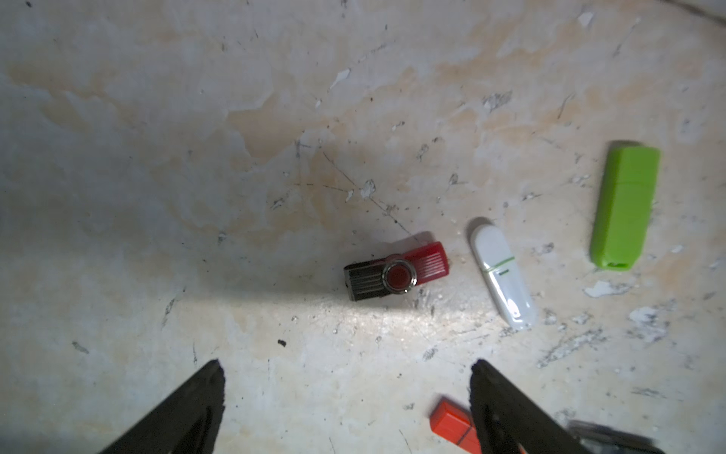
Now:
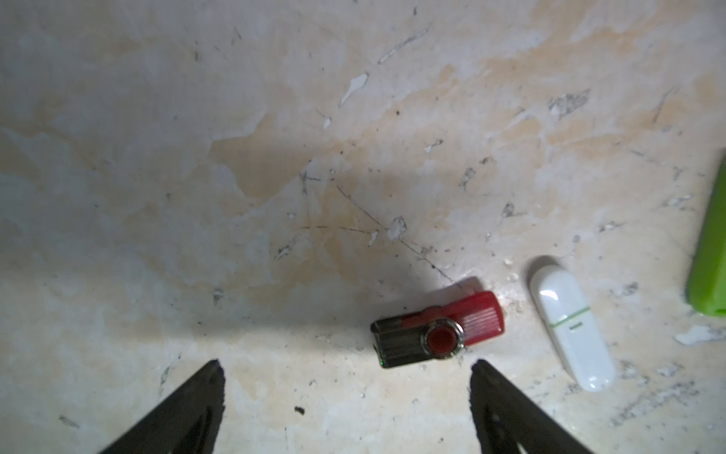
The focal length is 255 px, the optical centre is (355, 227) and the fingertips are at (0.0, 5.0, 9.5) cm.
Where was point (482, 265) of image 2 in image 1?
[434, 222]
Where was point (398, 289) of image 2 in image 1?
[367, 239]
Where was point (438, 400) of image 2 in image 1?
[398, 338]
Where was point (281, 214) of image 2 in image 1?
[278, 172]
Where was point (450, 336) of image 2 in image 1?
[405, 274]
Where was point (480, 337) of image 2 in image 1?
[429, 278]
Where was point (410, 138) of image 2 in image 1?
[380, 119]
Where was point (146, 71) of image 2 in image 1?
[183, 56]
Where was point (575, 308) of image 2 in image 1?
[503, 257]
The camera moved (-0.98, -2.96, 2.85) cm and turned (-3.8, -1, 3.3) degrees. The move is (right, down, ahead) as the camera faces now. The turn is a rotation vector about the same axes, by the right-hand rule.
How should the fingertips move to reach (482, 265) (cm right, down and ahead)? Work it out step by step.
Same point in image 1: (434, 222)
Lens distortion: small
Without the rotation = (434, 222) rotated by (3.8, 1, -3.3) degrees = (438, 200)
Disparity in y = 200 - 265 = -65 px
Pixels from centre = 200 - 227 = -27 px
Depth = (focal length × move down - pixels from centre × move ahead) / disparity = (255 × (-2.96) - (-27) × 2.85) / (-65) = (-754.8 - (-76.95)) / (-65) = -677.85 / (-65) = 10.4 cm
Right of the camera ≈ 5.2 cm
Down from the camera ≈ 1.4 cm
Offset = (right, down, depth) - fingertips = (5.2, 1.4, 10.4) - (0.0, 5.0, 9.5) = (5.2, -3.6, 0.9) cm
Between the fingers? no
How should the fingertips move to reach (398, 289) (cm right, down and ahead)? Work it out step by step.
Same point in image 1: (367, 239)
Lens distortion: small
Without the rotation = (367, 239) rotated by (3.8, 1, -3.3) degrees = (372, 221)
Disparity in y = 221 - 289 = -68 px
Pixels from centre = 221 - 227 = -6 px
Depth = (focal length × move down - pixels from centre × move ahead) / disparity = (255 × (-2.96) - (-6) × 2.85) / (-68) = (-754.8 - (-17.1)) / (-68) = -737.7 / (-68) = 10.8 cm
Right of the camera ≈ 1.9 cm
Down from the camera ≈ 2.5 cm
Offset = (right, down, depth) - fingertips = (1.9, 2.5, 10.8) - (0.0, 5.0, 9.5) = (1.9, -2.5, 1.3) cm
Between the fingers? no
